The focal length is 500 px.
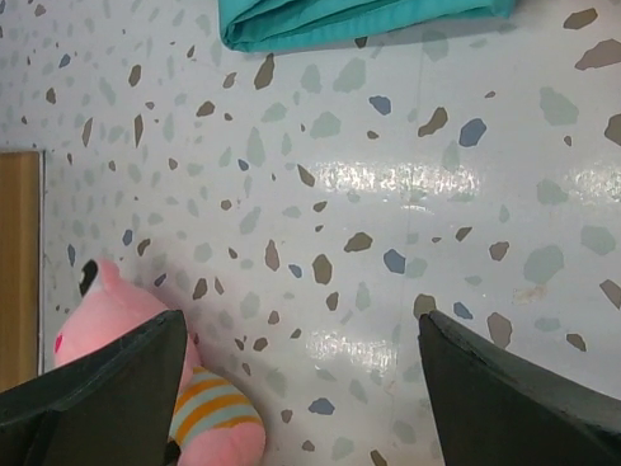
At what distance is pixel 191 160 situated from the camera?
382 millimetres

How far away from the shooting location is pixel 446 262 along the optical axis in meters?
0.272

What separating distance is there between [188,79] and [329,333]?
21.9cm

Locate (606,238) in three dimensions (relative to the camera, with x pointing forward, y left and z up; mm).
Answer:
(231, -137, -2)

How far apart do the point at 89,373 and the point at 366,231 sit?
22.2 centimetres

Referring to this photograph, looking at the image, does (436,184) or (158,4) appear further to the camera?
(158,4)

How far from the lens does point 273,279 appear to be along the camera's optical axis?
0.338m

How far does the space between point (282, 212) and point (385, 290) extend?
88mm

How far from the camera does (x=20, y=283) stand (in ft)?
1.654

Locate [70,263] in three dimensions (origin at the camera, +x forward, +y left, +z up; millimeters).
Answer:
(475, 231, -29)

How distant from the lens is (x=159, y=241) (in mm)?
403

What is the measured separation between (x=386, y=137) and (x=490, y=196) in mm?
69

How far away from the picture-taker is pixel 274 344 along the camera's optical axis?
0.337 metres

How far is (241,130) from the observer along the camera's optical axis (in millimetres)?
353

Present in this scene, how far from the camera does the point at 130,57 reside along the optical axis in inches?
16.61

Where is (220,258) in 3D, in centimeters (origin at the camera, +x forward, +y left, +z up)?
(36.5, 6.6, -1.9)

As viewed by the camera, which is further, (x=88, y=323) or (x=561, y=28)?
(x=88, y=323)

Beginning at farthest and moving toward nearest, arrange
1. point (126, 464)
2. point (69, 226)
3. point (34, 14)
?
point (34, 14)
point (69, 226)
point (126, 464)

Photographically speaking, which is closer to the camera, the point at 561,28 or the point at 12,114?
the point at 561,28

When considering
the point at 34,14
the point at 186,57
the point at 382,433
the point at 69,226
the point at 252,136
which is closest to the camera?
the point at 382,433

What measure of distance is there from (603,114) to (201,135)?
0.260 m

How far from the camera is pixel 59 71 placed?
1.584ft

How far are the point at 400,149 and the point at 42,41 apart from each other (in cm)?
40.8
